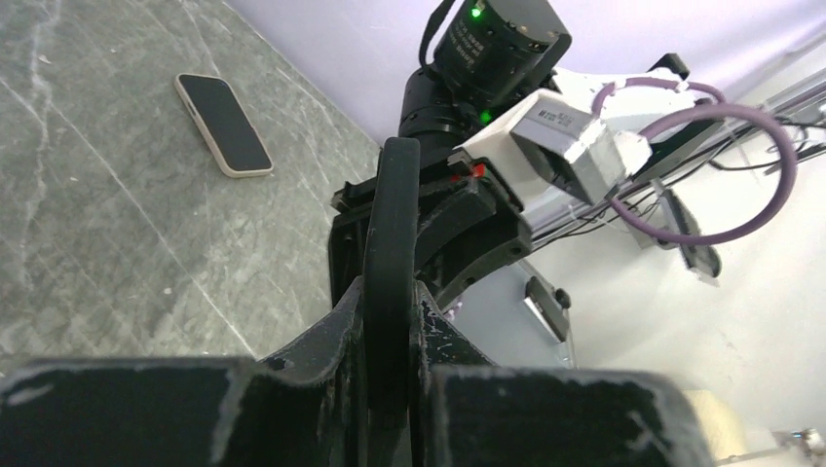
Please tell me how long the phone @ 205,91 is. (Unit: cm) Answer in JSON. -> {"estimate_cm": 15.4}
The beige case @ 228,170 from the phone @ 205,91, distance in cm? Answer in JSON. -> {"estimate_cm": 11.9}
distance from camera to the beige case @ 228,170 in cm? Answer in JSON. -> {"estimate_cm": 50.5}
